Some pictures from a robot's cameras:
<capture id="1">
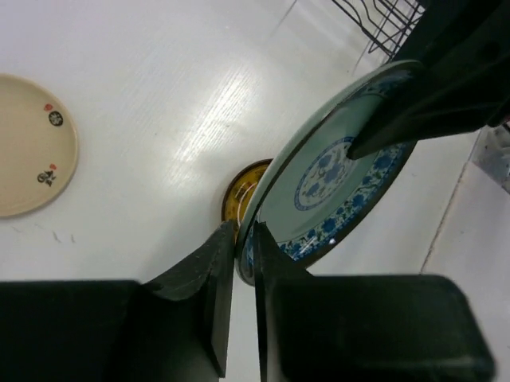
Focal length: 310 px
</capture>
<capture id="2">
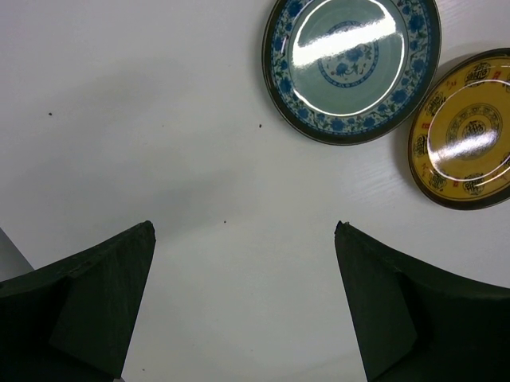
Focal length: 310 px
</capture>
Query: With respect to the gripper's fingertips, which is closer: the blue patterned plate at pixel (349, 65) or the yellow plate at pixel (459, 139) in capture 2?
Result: the blue patterned plate
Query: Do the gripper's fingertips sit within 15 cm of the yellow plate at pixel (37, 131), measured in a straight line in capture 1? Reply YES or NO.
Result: NO
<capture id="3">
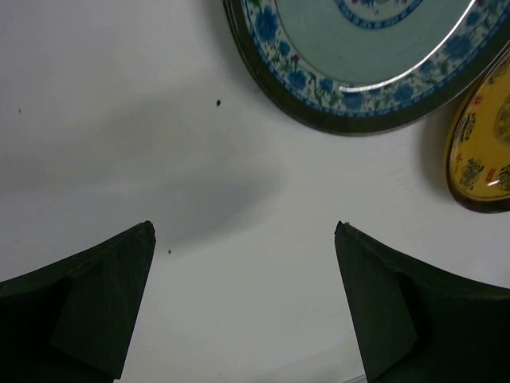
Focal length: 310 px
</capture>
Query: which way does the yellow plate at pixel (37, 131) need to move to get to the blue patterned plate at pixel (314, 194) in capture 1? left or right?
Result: right
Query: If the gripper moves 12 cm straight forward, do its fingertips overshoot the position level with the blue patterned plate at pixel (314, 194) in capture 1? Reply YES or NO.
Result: YES
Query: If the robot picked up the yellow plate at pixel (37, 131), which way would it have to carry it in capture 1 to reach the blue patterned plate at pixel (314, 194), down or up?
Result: down
